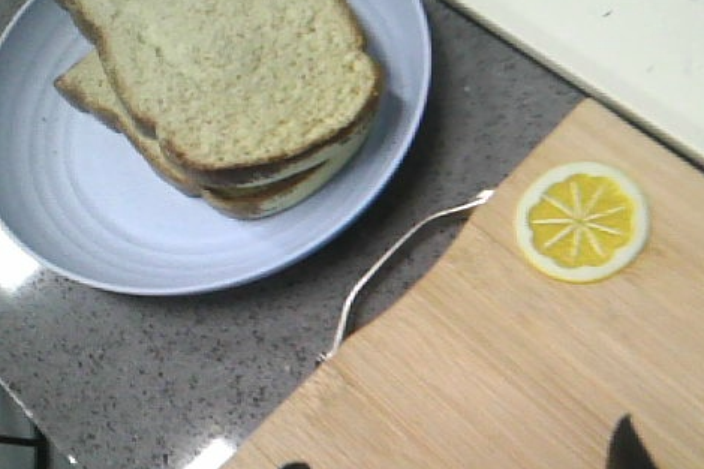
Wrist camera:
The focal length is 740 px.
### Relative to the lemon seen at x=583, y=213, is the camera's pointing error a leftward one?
yes

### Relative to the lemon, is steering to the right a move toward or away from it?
toward

